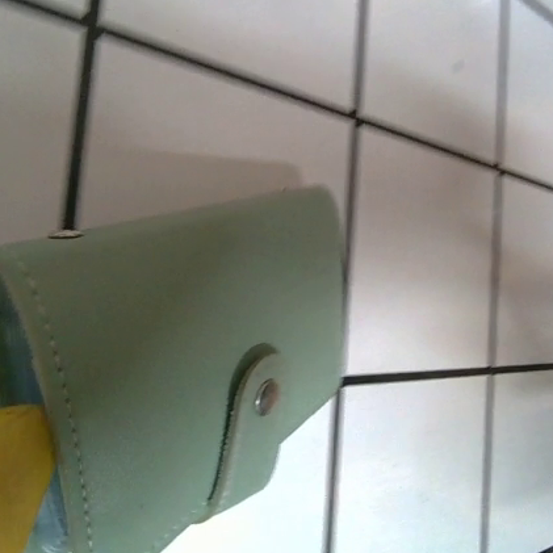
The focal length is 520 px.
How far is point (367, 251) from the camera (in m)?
0.20
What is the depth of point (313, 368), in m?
0.16
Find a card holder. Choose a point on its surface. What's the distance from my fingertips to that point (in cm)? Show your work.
Where the fingertips would meet: pixel (307, 433), depth ≈ 9.4 cm
Card holder: pixel (164, 352), depth ≈ 11.0 cm
Ahead = object depth − fingertip depth = 11.0 − 9.4 = 1.6 cm
Right of the fingertips ≈ -3.0 cm
Down from the fingertips ≈ -1.1 cm
Straight-line distance = √(ahead² + right² + down²) = √(1.6² + (-3.0)² + (-1.1)²) = 3.6 cm
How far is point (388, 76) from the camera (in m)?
0.21
